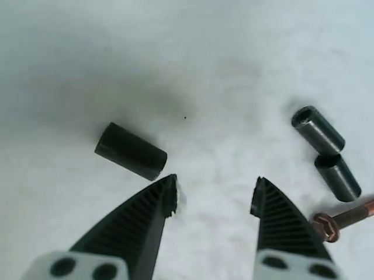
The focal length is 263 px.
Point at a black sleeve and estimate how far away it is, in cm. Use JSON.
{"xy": [131, 152], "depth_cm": 12.7}
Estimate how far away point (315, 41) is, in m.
0.170
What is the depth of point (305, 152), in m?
0.178
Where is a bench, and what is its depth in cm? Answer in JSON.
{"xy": [193, 70], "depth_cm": 14.6}
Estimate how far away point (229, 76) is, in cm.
15.3
